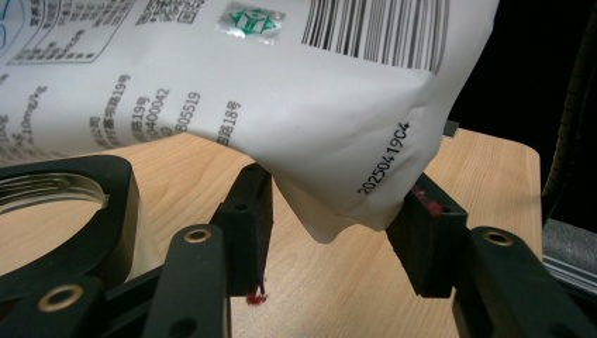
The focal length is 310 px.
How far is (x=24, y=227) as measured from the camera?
0.677ft

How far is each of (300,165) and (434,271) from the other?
41 millimetres

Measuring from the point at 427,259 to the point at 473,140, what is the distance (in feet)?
1.040

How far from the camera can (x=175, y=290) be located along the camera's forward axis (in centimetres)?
4.9

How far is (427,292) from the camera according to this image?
0.240 ft

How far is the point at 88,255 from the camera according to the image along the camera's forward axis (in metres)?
0.087

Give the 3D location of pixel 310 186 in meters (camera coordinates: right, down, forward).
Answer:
(0.003, 0.004, 0.066)

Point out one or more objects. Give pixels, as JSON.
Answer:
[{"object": "black ring", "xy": [64, 196]}]

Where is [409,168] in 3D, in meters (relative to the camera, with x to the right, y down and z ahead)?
(0.025, 0.000, 0.069)

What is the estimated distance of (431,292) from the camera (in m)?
0.073

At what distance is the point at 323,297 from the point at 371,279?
3.2 centimetres

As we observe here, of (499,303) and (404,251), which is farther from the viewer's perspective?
(404,251)

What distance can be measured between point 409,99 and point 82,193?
0.433ft

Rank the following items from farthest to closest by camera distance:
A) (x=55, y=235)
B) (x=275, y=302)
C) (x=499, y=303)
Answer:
(x=55, y=235), (x=275, y=302), (x=499, y=303)

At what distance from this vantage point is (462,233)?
0.223 feet

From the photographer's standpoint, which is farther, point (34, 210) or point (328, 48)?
point (34, 210)

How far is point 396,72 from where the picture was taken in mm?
59

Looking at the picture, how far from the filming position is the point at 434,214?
6.7 centimetres
